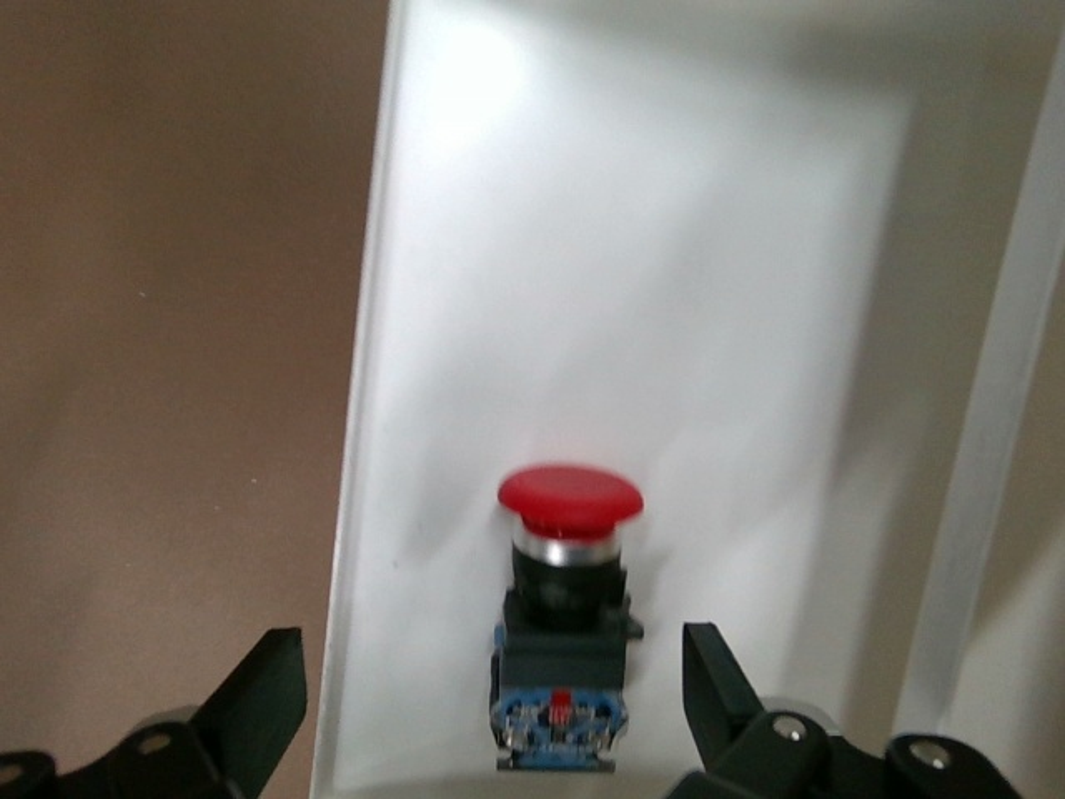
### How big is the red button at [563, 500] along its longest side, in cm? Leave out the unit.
4.1

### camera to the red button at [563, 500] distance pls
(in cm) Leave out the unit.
18.0

